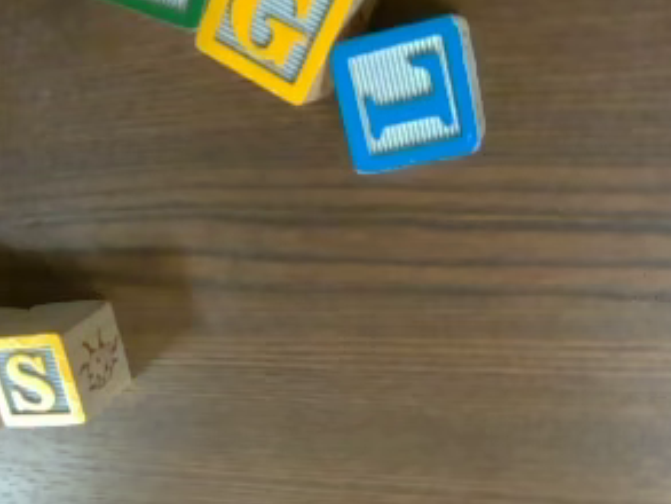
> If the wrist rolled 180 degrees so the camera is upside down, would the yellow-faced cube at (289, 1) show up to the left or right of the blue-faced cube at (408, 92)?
right
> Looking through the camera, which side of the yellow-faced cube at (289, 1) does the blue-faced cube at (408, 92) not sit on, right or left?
left
